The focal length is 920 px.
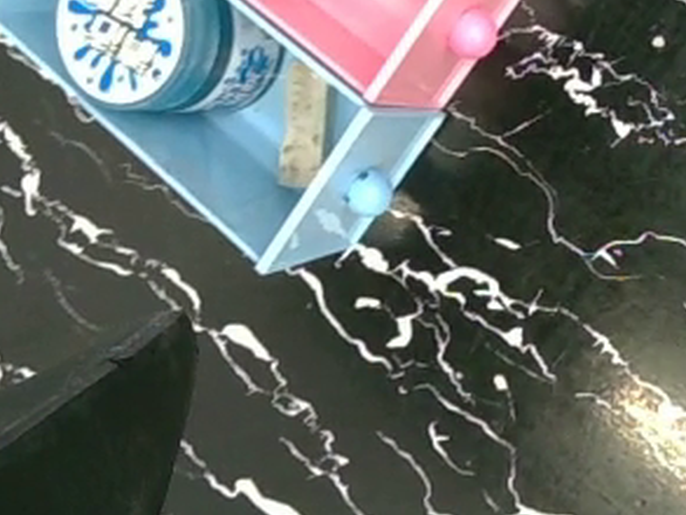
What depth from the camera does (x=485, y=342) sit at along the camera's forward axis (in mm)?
388

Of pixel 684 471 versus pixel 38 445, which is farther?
pixel 684 471

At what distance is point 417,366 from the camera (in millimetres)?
401

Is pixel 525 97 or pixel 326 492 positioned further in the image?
pixel 326 492

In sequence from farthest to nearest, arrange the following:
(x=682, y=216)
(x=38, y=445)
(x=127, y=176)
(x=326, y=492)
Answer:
(x=127, y=176) → (x=326, y=492) → (x=682, y=216) → (x=38, y=445)

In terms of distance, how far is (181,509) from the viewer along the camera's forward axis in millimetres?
458

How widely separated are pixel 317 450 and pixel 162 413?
0.960ft

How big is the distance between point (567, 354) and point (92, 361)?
28.3cm

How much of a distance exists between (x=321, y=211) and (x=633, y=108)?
131 mm

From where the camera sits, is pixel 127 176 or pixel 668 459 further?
pixel 127 176

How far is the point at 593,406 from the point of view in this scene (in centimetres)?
37.1

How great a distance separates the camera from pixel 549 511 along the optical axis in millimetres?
383

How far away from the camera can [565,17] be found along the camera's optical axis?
0.361m

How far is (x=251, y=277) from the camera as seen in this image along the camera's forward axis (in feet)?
1.414

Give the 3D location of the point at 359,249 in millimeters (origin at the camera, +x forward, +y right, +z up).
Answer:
(408, 8, 4)

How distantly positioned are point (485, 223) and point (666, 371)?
0.096m

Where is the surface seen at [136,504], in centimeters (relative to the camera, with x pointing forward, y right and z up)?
(13.0, -2.8, -3.4)

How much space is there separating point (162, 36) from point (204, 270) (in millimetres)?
127

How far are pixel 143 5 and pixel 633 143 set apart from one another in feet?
0.646

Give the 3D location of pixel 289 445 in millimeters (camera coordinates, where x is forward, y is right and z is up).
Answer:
(431, -24, -86)

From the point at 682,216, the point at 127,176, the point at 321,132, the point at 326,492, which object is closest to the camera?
the point at 682,216

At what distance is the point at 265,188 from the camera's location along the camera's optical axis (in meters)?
0.398

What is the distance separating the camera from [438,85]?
0.363m
